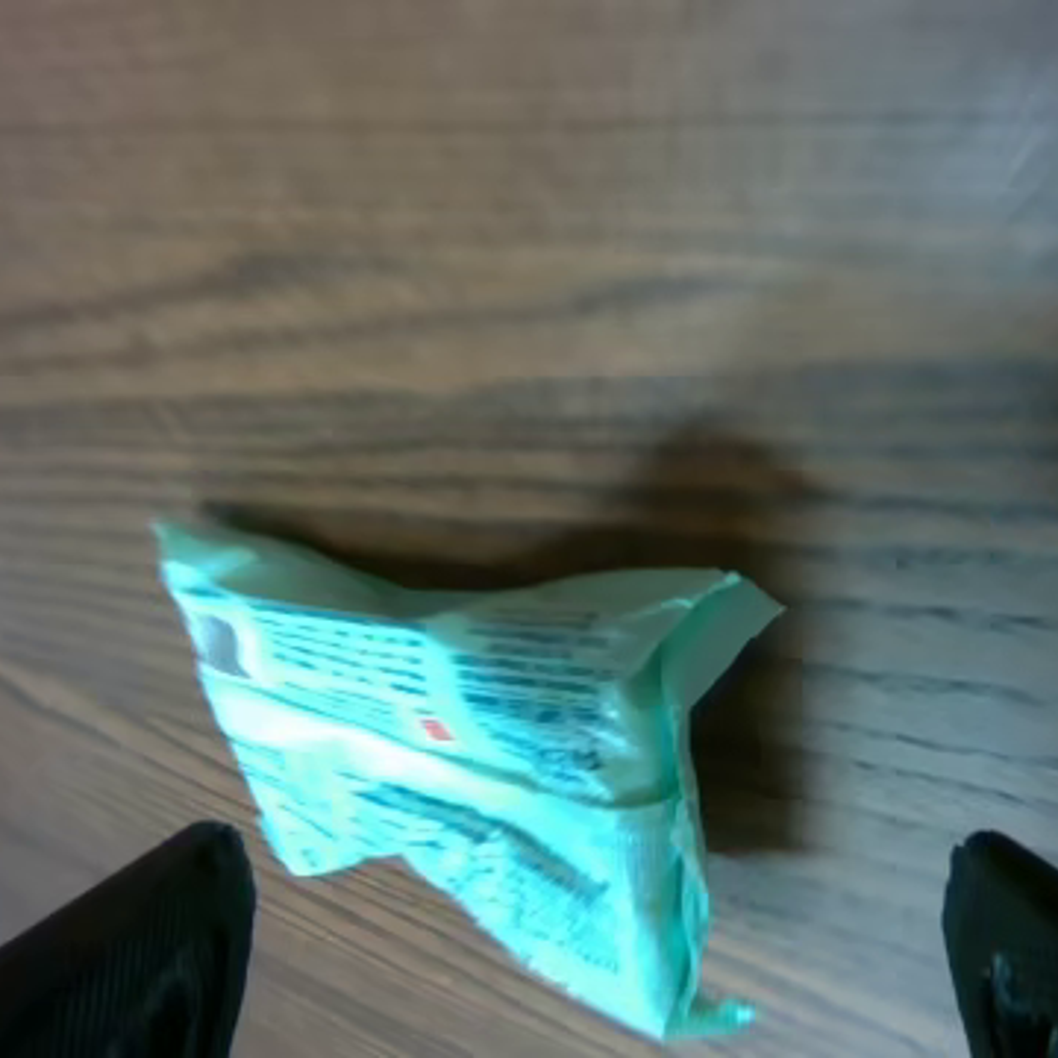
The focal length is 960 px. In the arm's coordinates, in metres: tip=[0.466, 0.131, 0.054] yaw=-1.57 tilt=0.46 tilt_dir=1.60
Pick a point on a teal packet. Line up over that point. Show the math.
Teal packet: pixel (454, 721)
Going straight down, the gripper lands at: (766, 633)
Gap right in the image ≈ -0.039 m
Gap up in the image ≈ -0.013 m
Image right, in the arm's axes = (cos(yaw), sin(yaw)) = (cos(-1.57), sin(-1.57)) = (0.001, -1.000)
Image up, in the arm's axes = (-sin(yaw), cos(yaw)) = (1.000, 0.001)
Move = gap right × image right + gap up × image up = -0.039 × (0.001, -1.000) + (-0.013) × (1.000, 0.001) = (-0.013, 0.039) m
Target = tip + move = (0.466, 0.131) + (-0.013, 0.039) = (0.453, 0.170) m
Length of the move = √((-0.013)² + 0.039²) = 0.041 m
Lined up before the move (within 0.02 m)? 0.041 ≥ 0.02, so no
